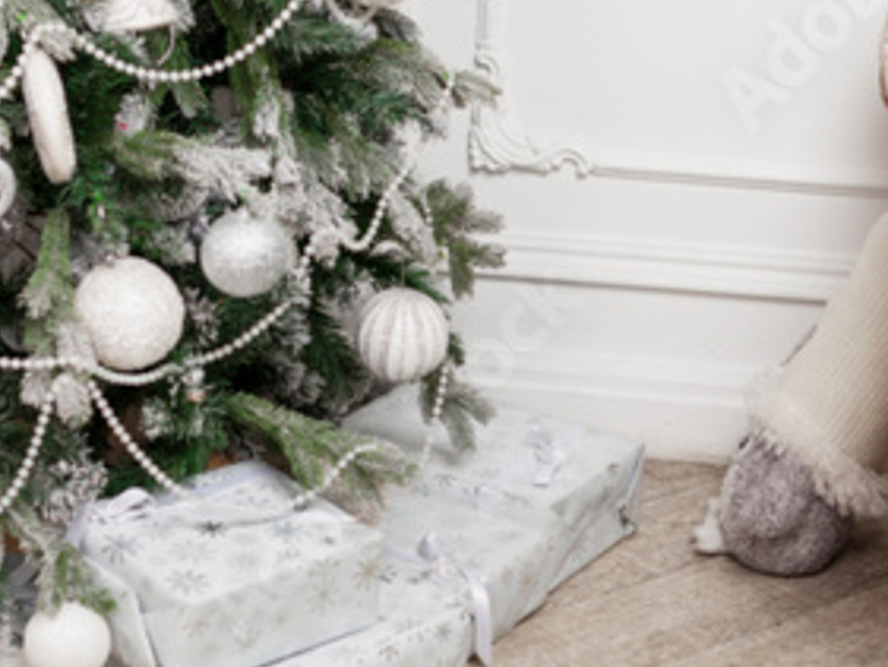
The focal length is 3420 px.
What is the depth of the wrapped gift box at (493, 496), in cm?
303.3
